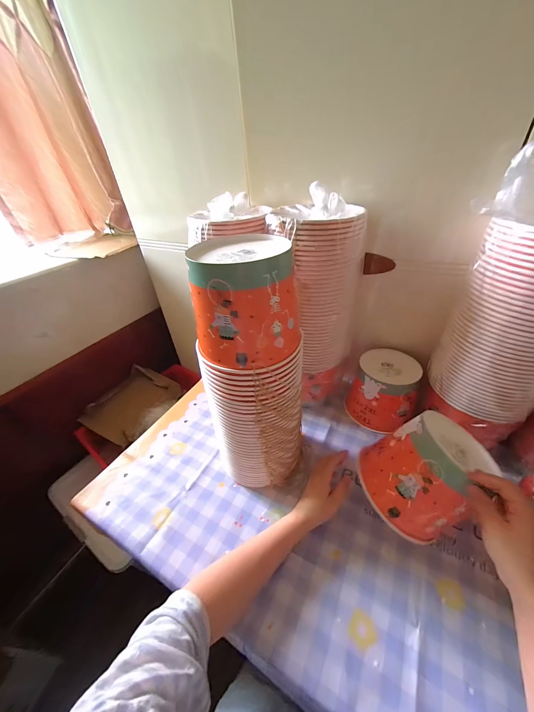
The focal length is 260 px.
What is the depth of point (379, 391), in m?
0.553
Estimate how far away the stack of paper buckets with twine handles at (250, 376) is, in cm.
43.2
